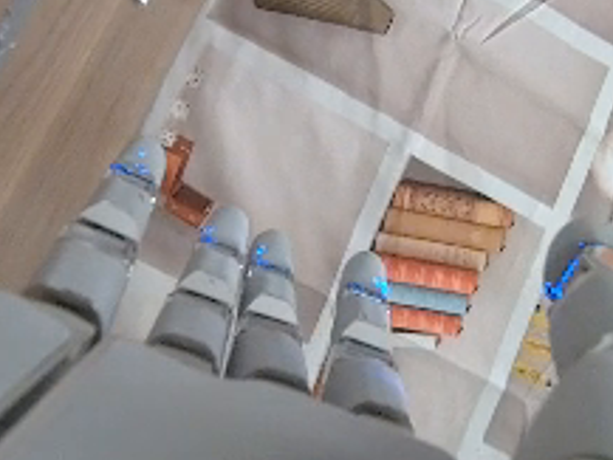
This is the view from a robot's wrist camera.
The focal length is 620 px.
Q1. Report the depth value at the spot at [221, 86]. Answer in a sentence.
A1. The spot at [221, 86] sits about 20.4 inches away.

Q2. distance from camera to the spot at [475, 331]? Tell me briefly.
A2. Roughly 21.3 inches from the viewpoint.

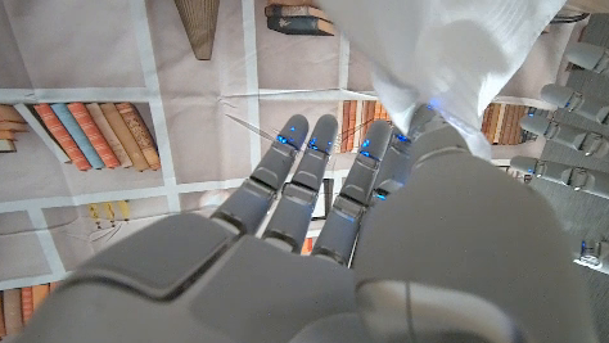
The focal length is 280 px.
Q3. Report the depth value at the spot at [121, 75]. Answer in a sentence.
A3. The spot at [121, 75] sits about 17.6 inches away.

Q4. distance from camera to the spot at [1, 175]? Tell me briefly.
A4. Roughly 18.0 inches from the viewpoint.

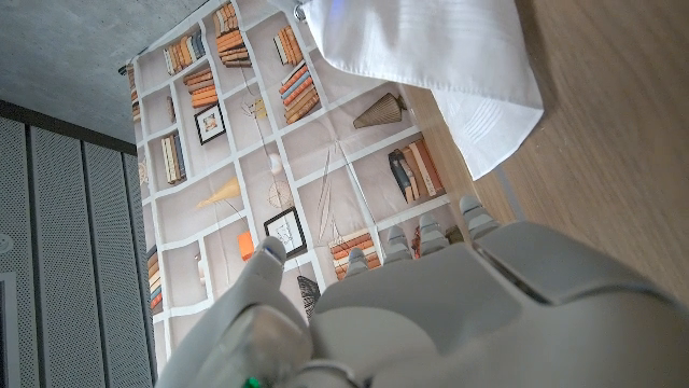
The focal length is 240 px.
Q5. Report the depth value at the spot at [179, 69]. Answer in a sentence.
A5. The spot at [179, 69] sits about 31.5 inches away.

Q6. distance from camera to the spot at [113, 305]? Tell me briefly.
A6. Roughly 44.1 inches from the viewpoint.

